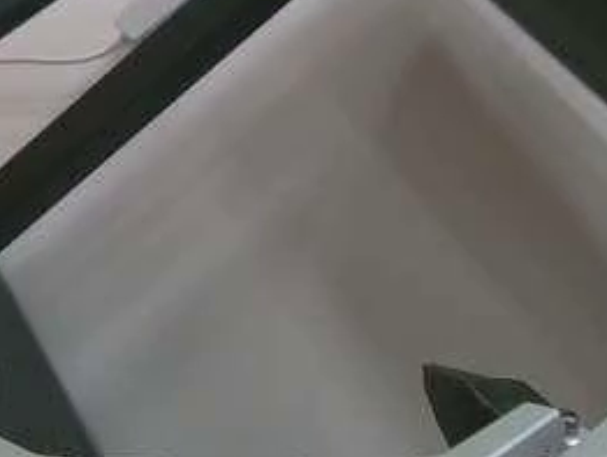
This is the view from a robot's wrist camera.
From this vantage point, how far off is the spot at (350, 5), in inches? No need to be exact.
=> 32 in
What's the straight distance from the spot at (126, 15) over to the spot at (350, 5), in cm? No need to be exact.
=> 21 cm
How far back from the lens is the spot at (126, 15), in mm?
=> 840 mm
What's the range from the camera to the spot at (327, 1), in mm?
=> 827 mm
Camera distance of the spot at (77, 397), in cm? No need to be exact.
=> 80 cm
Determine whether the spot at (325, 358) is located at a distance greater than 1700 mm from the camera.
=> no
